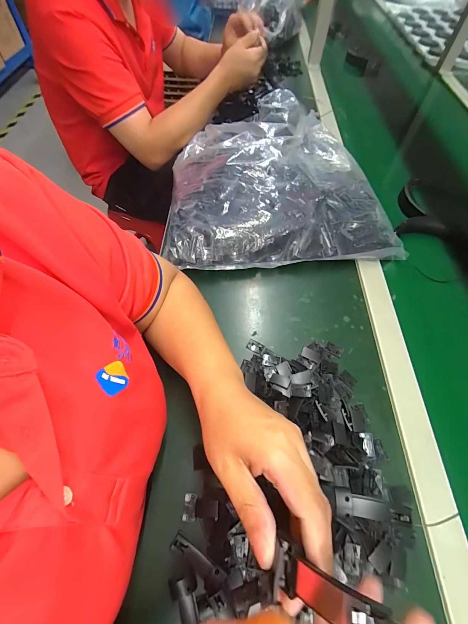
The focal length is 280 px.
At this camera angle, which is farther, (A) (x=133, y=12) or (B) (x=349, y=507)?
(A) (x=133, y=12)

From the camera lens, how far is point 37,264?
6.84 inches

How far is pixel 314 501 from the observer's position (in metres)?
0.159

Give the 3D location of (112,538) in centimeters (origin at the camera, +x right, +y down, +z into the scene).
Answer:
(-8.7, 16.3, 20.3)

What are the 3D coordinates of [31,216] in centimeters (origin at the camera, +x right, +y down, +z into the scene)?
(-12.5, -5.9, 17.5)

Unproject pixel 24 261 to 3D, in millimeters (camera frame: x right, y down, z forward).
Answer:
(-125, -30, 168)

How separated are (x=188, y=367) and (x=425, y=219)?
0.526 meters

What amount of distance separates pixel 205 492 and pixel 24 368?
249 millimetres

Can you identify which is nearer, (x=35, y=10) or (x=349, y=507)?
(x=349, y=507)

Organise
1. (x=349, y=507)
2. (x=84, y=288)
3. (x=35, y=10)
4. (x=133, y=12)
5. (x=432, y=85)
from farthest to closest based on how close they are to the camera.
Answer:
(x=432, y=85) → (x=133, y=12) → (x=35, y=10) → (x=349, y=507) → (x=84, y=288)

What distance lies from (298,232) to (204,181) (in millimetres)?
187

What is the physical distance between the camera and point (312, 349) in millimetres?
407

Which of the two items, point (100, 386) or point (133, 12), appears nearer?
point (100, 386)

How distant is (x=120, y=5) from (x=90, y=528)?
0.956m

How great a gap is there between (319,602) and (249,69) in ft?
2.834

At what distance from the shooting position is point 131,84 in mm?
602

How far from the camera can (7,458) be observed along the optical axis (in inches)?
6.77

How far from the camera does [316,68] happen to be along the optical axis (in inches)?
39.50

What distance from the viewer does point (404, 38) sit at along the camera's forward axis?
50.96 inches

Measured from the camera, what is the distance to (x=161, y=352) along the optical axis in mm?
338

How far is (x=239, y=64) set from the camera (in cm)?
63.9

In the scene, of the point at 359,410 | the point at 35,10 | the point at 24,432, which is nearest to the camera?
the point at 24,432

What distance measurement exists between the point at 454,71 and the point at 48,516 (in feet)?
5.038
